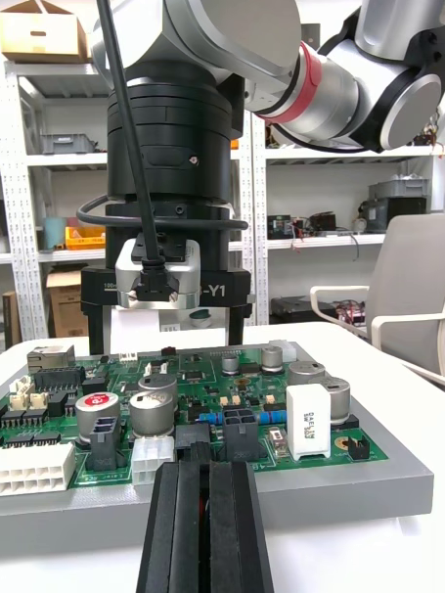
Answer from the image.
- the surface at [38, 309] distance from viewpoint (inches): 88.1
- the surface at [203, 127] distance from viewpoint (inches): 8.8
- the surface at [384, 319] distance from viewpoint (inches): 42.6
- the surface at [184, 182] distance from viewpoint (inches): 8.7
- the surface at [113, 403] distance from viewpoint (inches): 6.6
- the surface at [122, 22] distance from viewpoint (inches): 8.9
